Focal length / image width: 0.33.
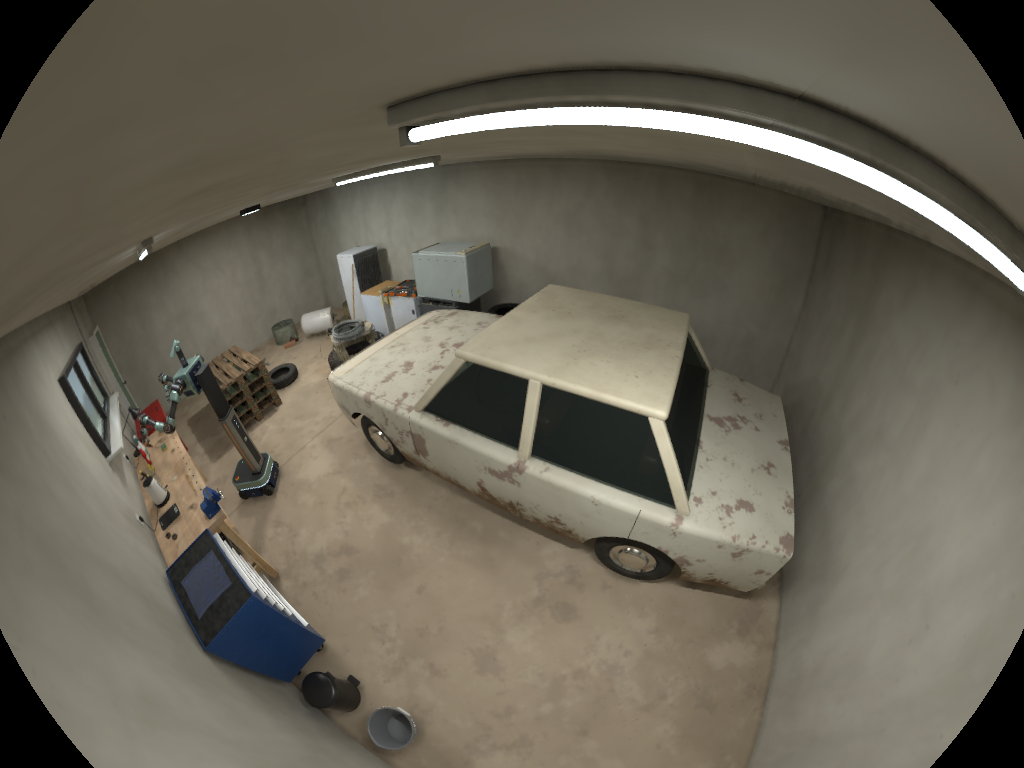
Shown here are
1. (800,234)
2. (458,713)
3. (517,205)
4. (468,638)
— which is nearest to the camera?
(458,713)

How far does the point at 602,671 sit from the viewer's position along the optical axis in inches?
62.85

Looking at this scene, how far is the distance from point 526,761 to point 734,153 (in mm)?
3141

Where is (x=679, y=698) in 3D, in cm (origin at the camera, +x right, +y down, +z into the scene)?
(107.3, 201.4, 133.5)

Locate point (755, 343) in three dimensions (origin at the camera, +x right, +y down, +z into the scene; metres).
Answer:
(2.904, -0.483, 3.347)

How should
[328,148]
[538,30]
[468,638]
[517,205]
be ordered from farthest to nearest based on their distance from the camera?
[517,205] → [468,638] → [328,148] → [538,30]

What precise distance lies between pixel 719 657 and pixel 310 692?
2608 millimetres

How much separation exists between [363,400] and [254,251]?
5.030 m

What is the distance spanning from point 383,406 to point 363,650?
1.848m

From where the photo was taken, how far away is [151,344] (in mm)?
3392

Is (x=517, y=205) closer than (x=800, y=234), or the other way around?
(x=800, y=234)

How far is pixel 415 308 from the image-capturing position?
14.840ft

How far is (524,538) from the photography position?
98.46 inches

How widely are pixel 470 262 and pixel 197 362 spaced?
311.6 centimetres

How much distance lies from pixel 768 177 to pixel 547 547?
3.000 m

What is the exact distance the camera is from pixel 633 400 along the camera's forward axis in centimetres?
159.8

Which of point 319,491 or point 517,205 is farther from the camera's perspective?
point 517,205

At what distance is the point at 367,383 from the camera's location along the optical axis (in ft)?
9.017

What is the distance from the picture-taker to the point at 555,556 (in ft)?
7.731

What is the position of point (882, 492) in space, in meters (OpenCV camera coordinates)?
(2.110, 0.618, 1.042)

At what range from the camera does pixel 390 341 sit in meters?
3.410

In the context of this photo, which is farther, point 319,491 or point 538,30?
point 319,491

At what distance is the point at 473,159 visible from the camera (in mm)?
3168
